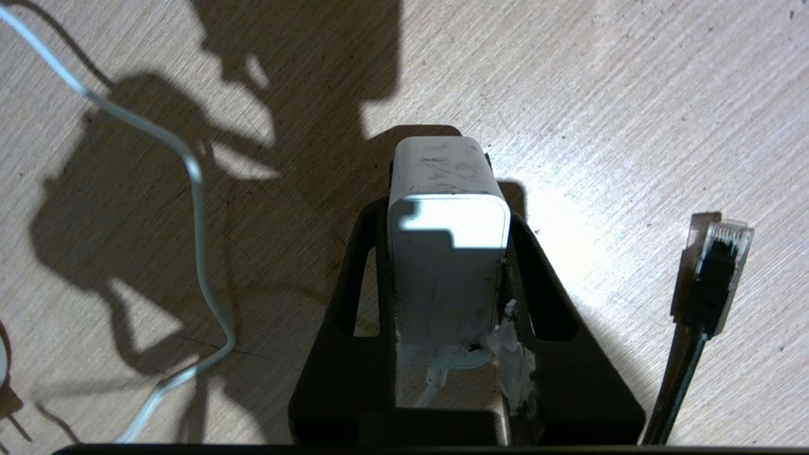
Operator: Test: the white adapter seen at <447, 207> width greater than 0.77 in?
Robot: Yes
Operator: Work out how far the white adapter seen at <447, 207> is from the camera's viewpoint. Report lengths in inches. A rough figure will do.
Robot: Depth: 4 in.
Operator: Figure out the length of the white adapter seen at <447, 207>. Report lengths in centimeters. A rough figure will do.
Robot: close to 7 cm
